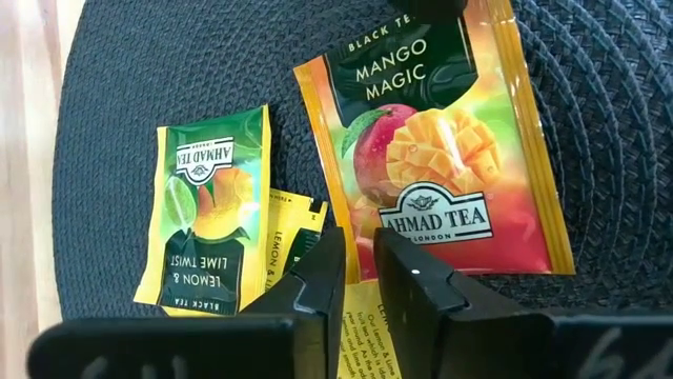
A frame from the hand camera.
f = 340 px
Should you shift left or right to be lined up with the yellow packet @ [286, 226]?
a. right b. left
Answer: b
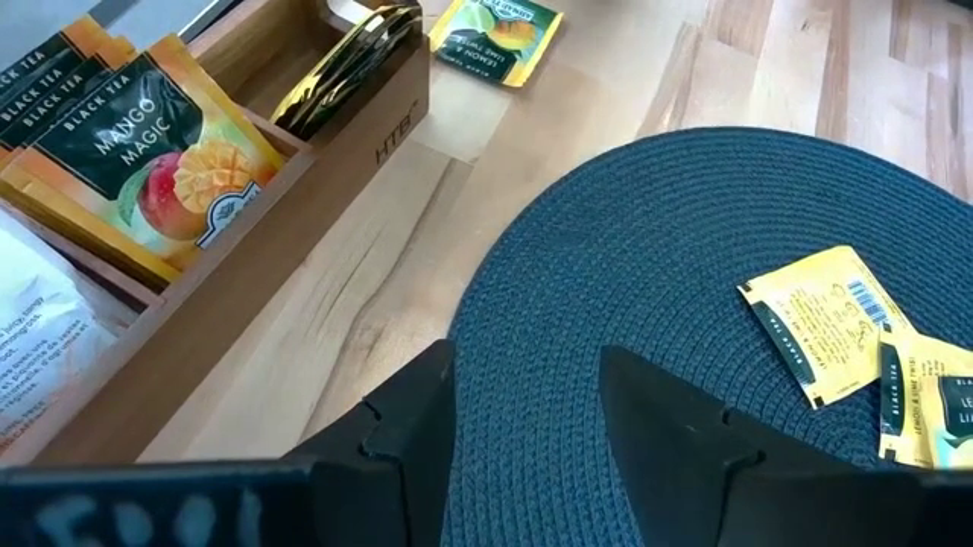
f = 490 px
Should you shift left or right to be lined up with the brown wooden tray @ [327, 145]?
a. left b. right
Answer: a
